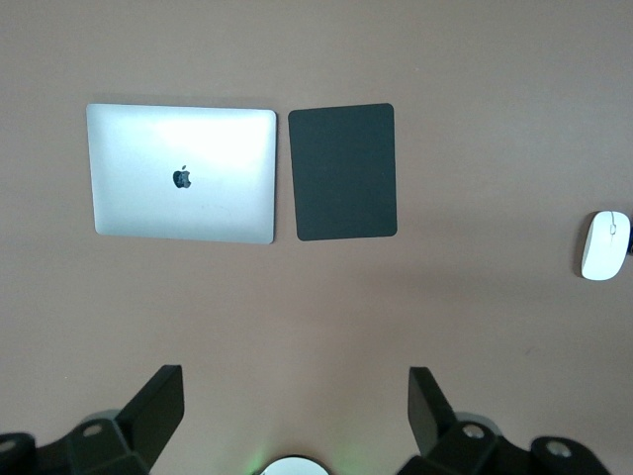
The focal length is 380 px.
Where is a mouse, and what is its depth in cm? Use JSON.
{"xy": [609, 230], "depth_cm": 59.1}
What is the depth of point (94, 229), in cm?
65.1
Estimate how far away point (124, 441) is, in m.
0.101
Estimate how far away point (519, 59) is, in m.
0.568
